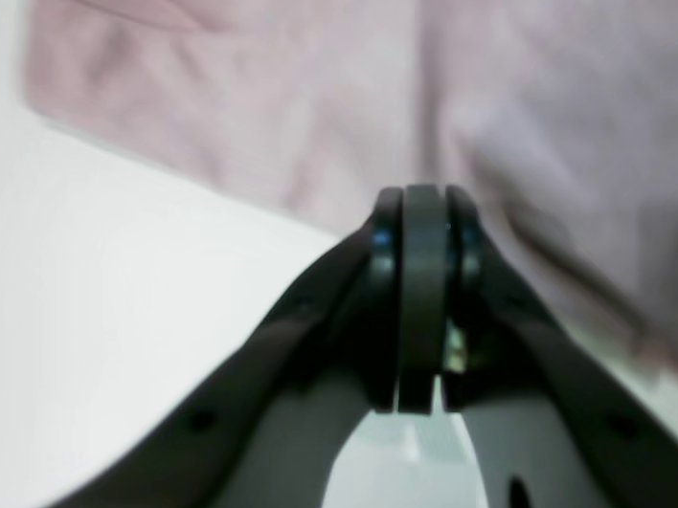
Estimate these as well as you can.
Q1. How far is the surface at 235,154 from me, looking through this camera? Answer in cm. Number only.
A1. 18.1

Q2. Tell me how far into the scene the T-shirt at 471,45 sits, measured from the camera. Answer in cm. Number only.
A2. 16.9

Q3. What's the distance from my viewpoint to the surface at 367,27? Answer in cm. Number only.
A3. 17.5

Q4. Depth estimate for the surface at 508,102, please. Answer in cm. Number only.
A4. 16.2

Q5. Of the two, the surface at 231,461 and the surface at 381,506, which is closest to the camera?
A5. surface at 231,461

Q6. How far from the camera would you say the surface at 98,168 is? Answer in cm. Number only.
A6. 18.7

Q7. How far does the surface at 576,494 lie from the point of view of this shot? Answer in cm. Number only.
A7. 5.7

